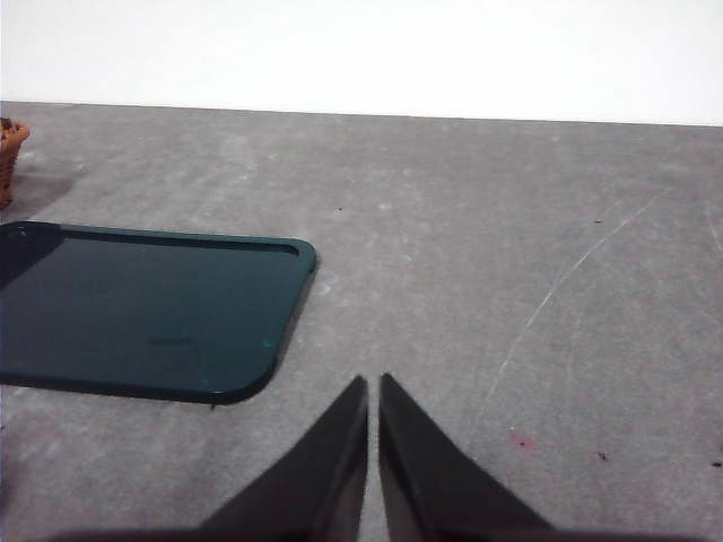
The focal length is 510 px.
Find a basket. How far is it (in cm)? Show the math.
Pixel: (16, 132)
Edges: (8, 203), (16, 122)
Size in pixels = √((16 - 8)² + (203 - 122)²) = 81 px
Physical size ≈ 7.3 cm
Distance = focal length · physical size / size in pixels = 510 · 7.3 / 81 = 46.0 cm
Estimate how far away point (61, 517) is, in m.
0.217
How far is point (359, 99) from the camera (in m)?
0.699
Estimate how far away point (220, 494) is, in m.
0.227
